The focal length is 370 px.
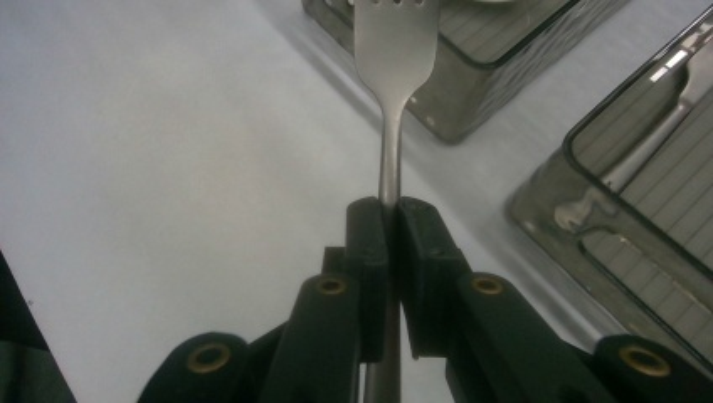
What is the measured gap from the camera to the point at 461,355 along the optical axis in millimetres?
69

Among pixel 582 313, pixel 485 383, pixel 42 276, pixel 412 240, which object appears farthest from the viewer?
pixel 42 276

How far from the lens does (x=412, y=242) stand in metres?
0.083

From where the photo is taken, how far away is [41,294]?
0.684ft

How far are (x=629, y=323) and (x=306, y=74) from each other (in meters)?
0.230

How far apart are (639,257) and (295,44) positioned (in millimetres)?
228

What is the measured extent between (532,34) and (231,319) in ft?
0.662

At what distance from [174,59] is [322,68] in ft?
0.342

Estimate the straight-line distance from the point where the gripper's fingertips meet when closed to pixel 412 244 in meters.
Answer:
0.030

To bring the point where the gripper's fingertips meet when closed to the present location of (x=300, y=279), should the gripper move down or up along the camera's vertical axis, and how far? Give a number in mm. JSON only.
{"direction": "down", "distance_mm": 35}

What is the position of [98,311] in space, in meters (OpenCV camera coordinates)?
(-0.145, 0.061, 0.204)

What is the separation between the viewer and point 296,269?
0.205 meters

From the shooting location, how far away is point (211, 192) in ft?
0.727

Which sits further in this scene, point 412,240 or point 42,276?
point 42,276

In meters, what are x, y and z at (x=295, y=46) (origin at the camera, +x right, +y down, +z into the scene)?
(-0.041, -0.107, 0.249)

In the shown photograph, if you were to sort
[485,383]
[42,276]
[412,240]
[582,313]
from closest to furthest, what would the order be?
[485,383] → [412,240] → [582,313] → [42,276]

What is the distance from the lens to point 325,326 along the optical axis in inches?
2.40

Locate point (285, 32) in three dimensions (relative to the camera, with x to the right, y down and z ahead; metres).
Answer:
(-0.049, -0.119, 0.253)

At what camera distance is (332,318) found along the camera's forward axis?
0.206 feet

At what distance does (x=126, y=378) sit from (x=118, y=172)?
122 millimetres

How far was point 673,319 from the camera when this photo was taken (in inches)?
5.91

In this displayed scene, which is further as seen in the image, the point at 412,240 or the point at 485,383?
the point at 412,240

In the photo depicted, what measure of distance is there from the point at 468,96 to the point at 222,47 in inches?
6.94

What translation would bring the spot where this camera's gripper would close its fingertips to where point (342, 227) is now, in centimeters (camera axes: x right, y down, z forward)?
(-1.7, 0.6, 9.9)

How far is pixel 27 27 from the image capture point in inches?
10.45

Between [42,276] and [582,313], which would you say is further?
[42,276]

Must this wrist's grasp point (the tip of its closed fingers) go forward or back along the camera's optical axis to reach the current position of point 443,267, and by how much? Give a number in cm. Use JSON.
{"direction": "back", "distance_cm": 3.7}
